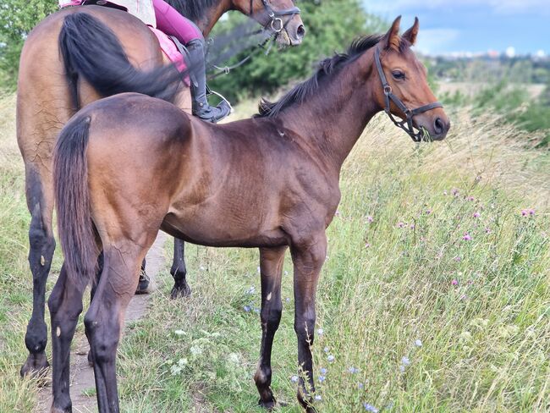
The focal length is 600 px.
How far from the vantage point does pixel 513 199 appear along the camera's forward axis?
6.36 m

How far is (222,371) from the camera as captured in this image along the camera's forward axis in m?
3.83

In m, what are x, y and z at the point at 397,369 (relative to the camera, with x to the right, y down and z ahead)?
(0.65, 0.87, 3.18)

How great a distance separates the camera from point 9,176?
24.1 feet

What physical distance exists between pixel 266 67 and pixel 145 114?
18.8 meters

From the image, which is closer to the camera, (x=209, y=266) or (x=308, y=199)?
(x=308, y=199)

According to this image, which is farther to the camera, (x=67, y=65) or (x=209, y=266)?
(x=209, y=266)

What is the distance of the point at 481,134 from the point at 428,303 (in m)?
5.38

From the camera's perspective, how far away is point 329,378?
321cm

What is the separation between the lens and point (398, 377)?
3.07 meters

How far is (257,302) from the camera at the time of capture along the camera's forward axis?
5059 millimetres

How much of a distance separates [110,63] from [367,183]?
4.10m

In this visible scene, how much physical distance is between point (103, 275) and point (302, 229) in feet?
3.63

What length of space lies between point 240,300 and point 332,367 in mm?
1827

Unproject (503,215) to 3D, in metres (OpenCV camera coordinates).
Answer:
(2.21, 0.09, 5.78)

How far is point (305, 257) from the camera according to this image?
3395 millimetres

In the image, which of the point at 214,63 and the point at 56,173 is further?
the point at 214,63

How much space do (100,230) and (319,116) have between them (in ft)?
5.02

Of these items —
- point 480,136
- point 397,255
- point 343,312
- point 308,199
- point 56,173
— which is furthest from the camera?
point 480,136

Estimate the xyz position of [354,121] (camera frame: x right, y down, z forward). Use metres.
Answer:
(0.50, -0.53, 3.70)

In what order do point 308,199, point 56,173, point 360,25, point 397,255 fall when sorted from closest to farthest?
point 56,173
point 308,199
point 397,255
point 360,25

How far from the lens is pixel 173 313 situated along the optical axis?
4.60 metres

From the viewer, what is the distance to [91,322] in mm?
2877
